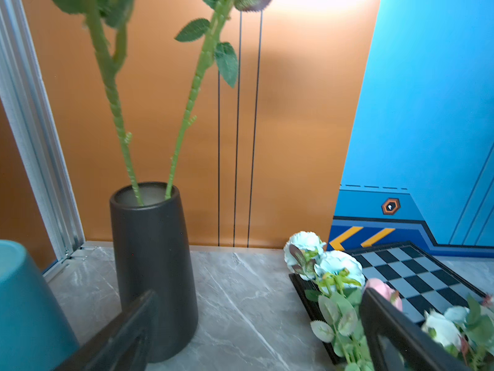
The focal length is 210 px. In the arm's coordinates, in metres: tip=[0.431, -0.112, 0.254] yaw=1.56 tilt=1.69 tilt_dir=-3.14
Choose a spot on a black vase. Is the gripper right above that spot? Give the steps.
Black vase: pixel (153, 272)
Where the gripper would land: below the image
Offset right in the image ~ -0.108 m
Offset up in the image ~ 0.112 m
Image right, in the arm's axes = (cos(yaw), sin(yaw)) = (cos(1.56), sin(1.56)) = (0.011, 1.000)
Image up, in the arm's axes = (-sin(yaw), cos(yaw)) = (-1.000, 0.011)
Move = offset right * image right + offset up * image up = -0.108 * (0.011, 1.000) + 0.112 * (-1.000, 0.011) = (-0.113, -0.107) m
New position = tip + move = (0.431, -0.112) + (-0.113, -0.107) = (0.318, -0.219) m
Length of the move = sqrt((-0.113)**2 + (-0.107)**2) = 0.156 m
Lined up (within 0.02 m)? 0.156 >= 0.02, so no
